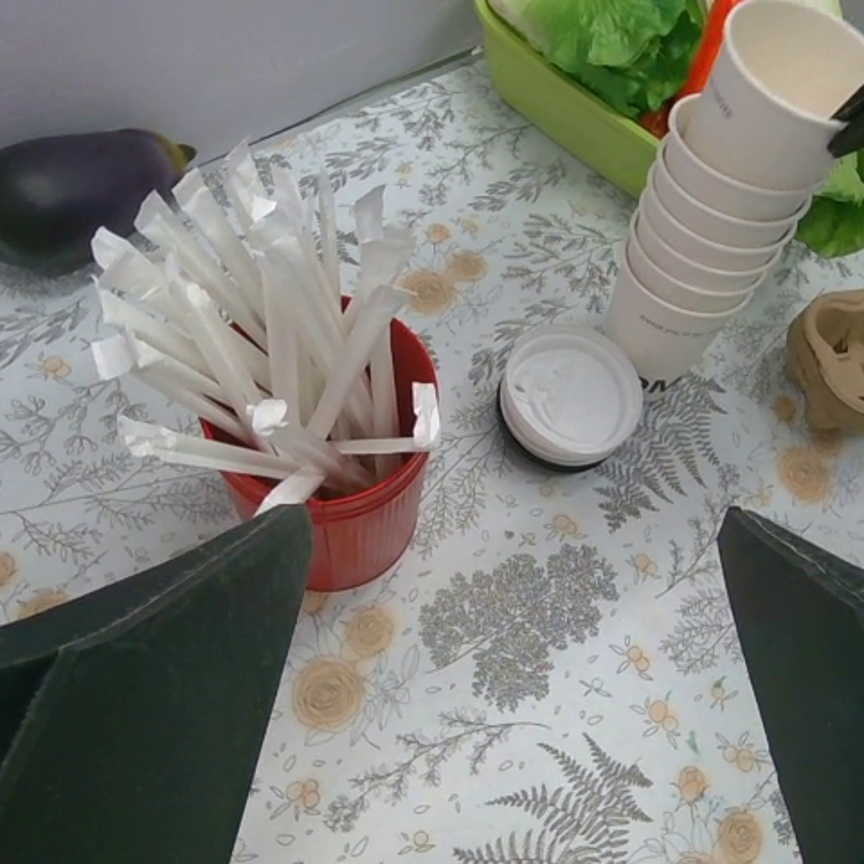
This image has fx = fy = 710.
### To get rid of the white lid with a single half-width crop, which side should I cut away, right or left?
right

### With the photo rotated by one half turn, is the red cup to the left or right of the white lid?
right

